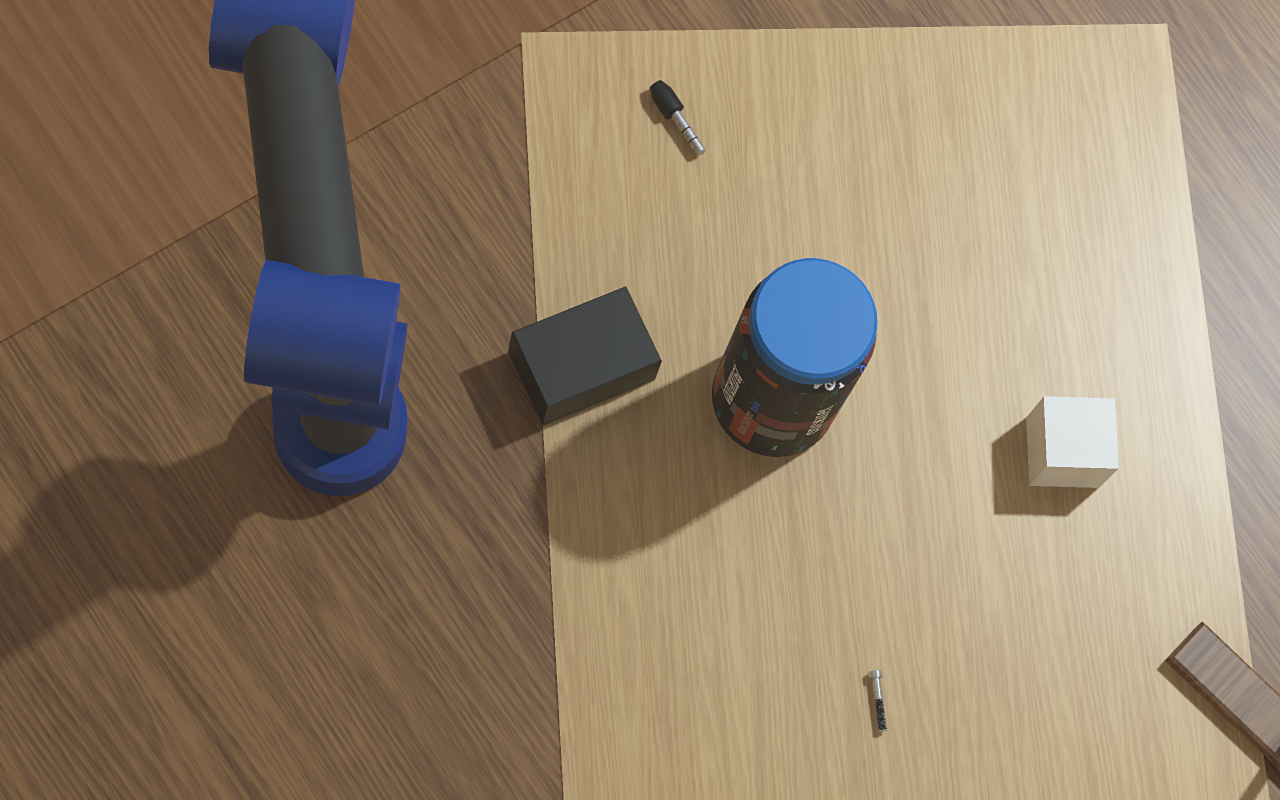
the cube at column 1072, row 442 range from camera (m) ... 1.51
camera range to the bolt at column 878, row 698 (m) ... 1.49
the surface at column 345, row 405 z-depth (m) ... 1.37
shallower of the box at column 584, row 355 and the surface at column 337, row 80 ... surface at column 337, row 80
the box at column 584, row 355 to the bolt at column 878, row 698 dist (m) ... 0.25
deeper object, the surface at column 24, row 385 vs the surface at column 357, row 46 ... surface at column 357, row 46
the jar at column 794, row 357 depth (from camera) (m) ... 1.39
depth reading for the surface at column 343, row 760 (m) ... 1.46
